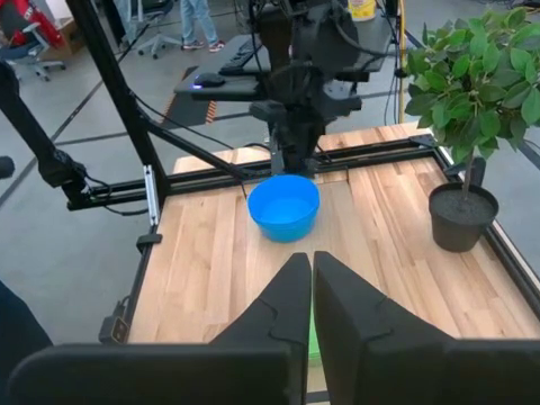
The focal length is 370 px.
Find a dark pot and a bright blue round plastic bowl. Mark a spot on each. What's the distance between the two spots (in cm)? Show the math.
Dark pot: at (464, 217), depth ≈ 67.2 cm
Bright blue round plastic bowl: at (284, 200), depth ≈ 64.3 cm
Offset across the image ≈ 33.5 cm
Depth offset = 67.2 - 64.3 = 2.9 cm
Total distance = √(offset across the image² + depth offset²) = √(33.5² + 2.9²) = 33.6 cm
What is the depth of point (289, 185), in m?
0.637
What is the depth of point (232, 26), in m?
4.426
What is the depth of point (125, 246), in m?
2.068
